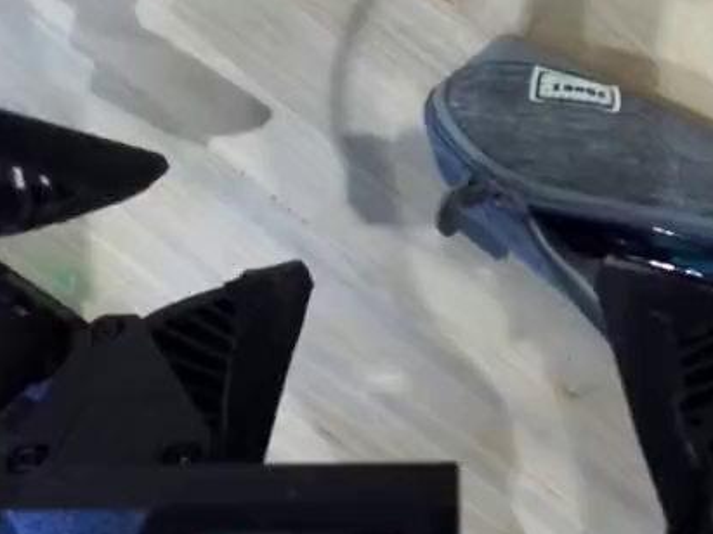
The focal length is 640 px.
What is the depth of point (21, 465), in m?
0.106
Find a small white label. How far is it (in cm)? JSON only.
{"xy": [554, 85], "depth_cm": 26.5}
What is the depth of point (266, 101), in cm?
32.6
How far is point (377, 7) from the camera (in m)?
0.301
